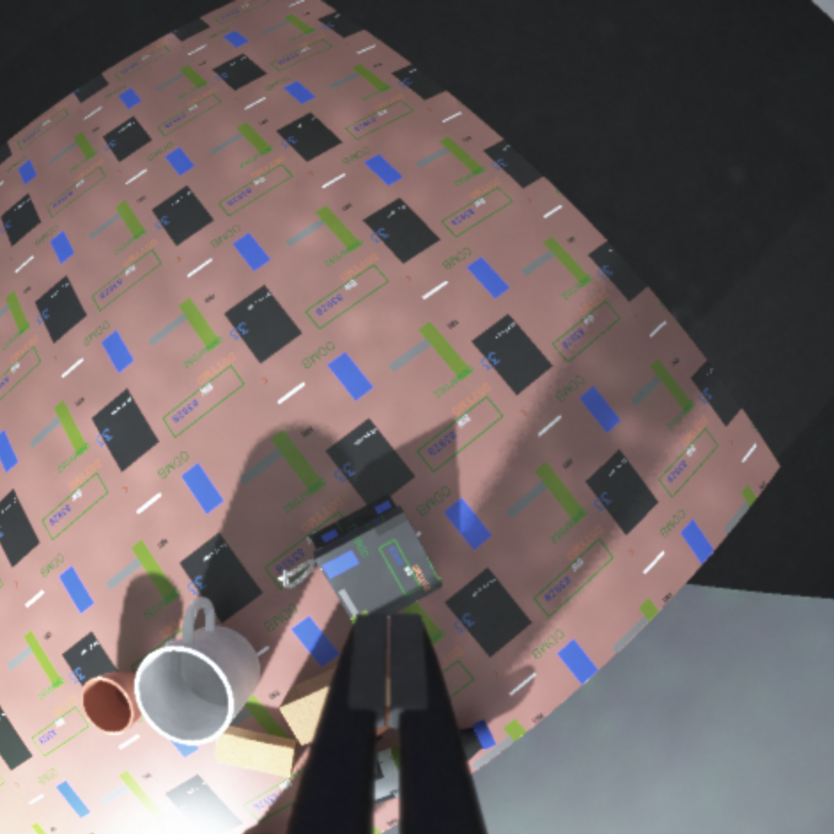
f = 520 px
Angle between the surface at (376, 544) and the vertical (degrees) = 69
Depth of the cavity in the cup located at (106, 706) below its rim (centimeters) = 5.7
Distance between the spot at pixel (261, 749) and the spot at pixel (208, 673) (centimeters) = 9.5
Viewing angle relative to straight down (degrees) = 13
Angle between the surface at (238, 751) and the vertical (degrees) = 90
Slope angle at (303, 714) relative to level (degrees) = 0
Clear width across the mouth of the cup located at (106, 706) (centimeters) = 5.5
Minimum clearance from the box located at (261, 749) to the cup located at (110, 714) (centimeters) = 7.8
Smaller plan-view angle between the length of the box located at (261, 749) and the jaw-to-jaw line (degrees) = 8
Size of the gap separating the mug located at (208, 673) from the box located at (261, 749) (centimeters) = 2.0
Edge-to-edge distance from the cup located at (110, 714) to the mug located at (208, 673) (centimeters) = 3.3
